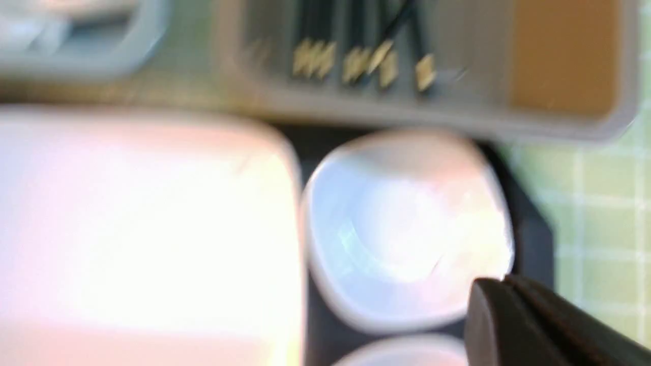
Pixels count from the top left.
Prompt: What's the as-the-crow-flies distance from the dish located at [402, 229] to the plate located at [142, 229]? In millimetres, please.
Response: 172mm

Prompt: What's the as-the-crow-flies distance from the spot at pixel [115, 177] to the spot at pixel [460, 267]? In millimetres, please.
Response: 234mm

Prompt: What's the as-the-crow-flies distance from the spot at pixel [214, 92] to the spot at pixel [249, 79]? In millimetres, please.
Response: 101mm

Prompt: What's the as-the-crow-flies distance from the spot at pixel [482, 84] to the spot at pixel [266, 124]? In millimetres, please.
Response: 159mm

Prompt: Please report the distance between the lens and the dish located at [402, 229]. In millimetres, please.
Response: 320mm

